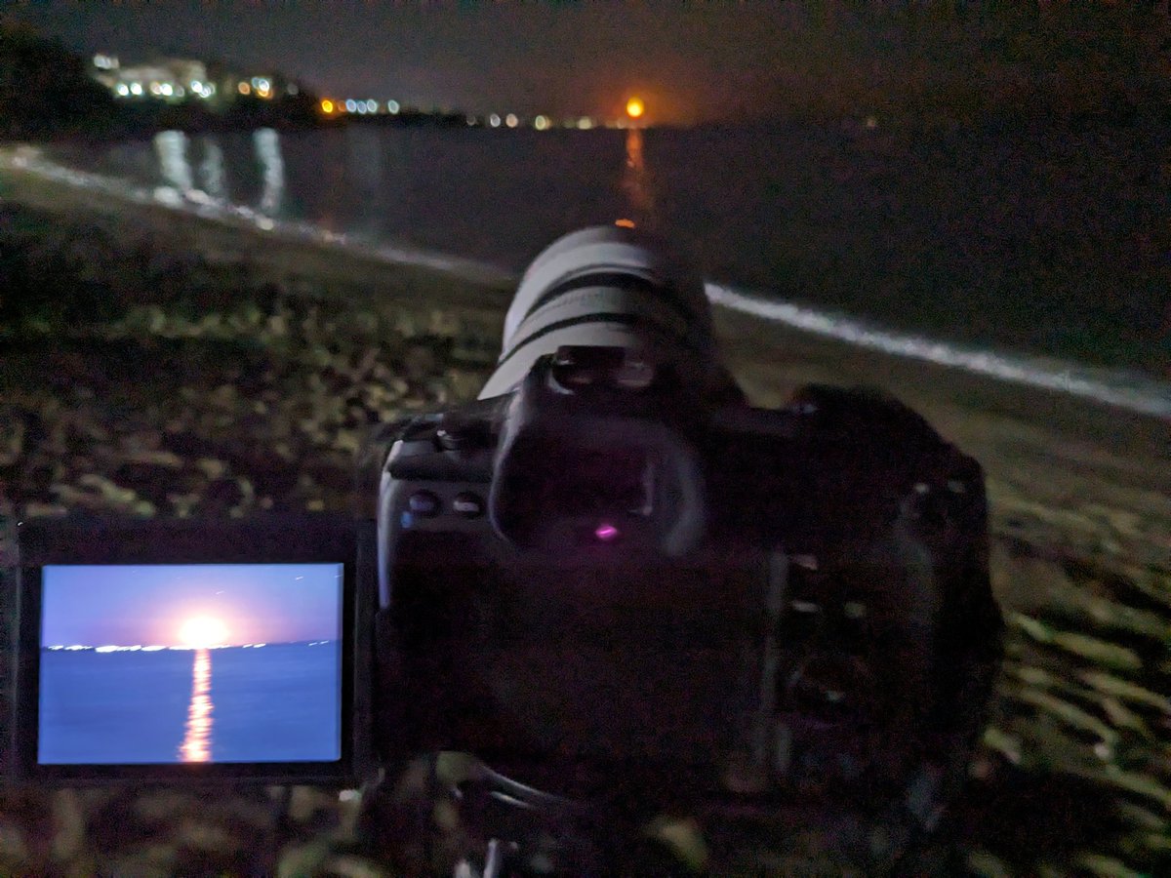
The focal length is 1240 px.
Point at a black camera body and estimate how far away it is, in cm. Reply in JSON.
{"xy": [679, 585], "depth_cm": 27.9}
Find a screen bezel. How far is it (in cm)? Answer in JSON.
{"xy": [195, 549], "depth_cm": 29.5}
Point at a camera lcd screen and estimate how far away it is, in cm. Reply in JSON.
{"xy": [191, 663], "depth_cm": 31.6}
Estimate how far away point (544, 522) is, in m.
0.268
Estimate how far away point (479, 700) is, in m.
0.295
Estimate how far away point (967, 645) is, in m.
0.288
